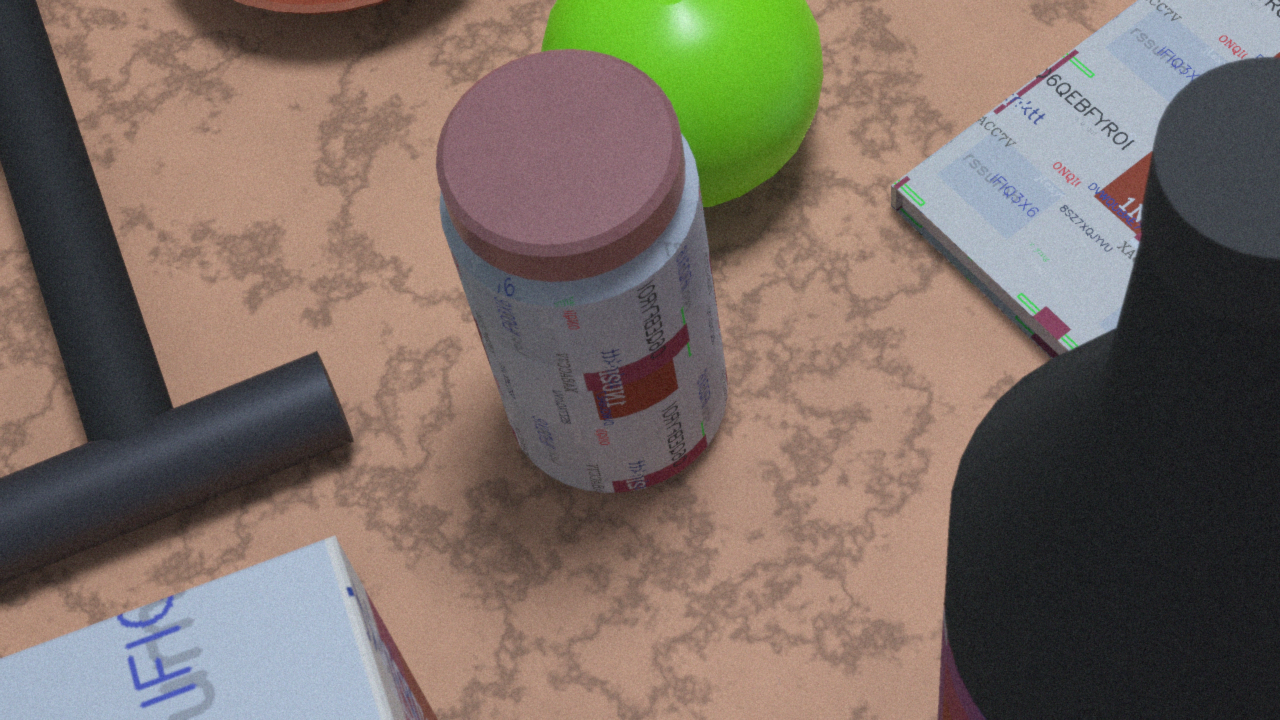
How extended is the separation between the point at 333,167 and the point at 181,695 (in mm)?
326

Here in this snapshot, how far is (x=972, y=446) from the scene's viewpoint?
1.249 feet

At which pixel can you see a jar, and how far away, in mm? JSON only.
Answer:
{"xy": [586, 266], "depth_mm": 488}

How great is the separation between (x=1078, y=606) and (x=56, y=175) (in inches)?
15.02

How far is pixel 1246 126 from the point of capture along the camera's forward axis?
0.903 feet

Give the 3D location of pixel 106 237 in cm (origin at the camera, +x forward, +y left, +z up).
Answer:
(62.6, 15.2, 3.5)

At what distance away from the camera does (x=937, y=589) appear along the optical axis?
571 mm

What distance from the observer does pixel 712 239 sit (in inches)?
24.72

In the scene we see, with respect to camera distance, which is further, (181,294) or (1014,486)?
(181,294)

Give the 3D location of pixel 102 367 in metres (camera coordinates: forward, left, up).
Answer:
(0.599, 0.147, -0.002)

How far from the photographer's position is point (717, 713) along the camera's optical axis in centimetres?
56.1

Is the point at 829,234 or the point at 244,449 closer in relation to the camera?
the point at 244,449

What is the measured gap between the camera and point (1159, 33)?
0.631m

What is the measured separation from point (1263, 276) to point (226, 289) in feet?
1.366

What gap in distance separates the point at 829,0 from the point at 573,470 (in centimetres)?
17.9

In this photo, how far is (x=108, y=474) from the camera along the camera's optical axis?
1.910 feet

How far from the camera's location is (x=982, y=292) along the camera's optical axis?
61.0 centimetres

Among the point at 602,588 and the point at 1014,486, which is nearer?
the point at 1014,486
